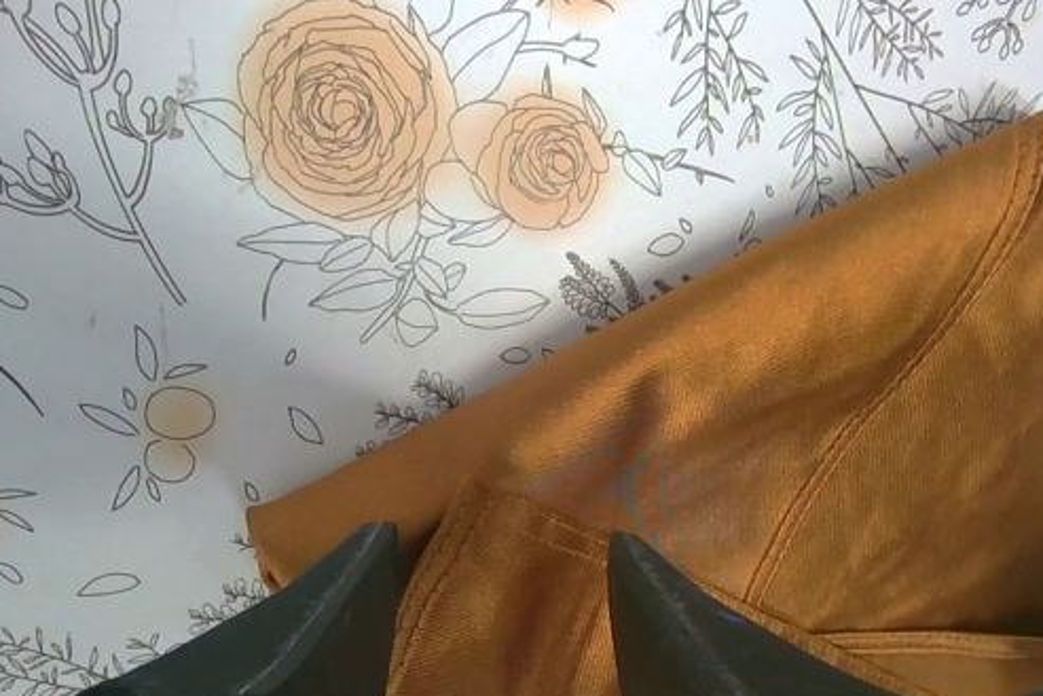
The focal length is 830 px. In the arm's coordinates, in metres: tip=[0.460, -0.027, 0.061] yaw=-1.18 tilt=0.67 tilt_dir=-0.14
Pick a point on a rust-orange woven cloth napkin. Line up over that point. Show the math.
Rust-orange woven cloth napkin: pixel (908, 430)
Where the gripper would land: (466, 510)
Gap right in the picture ≈ 0.133 m
Gap up in the picture ≈ -0.001 m
Picture right, in the arm's axes = (cos(yaw), sin(yaw)) = (cos(-1.18), sin(-1.18)) = (0.381, -0.925)
Picture up, in the arm's axes = (-sin(yaw), cos(yaw)) = (0.925, 0.381)
Move = gap right × picture right + gap up × picture up = 0.133 × (0.381, -0.925) + (-0.001) × (0.925, 0.381) = (0.050, -0.123) m
Target = tip + move = (0.460, -0.027) + (0.050, -0.123) = (0.510, -0.150) m
Length of the move = √(0.050² + (-0.123)²) = 0.133 m
Lined up before moving (within 0.02 m)? 0.133 ≥ 0.02, so no
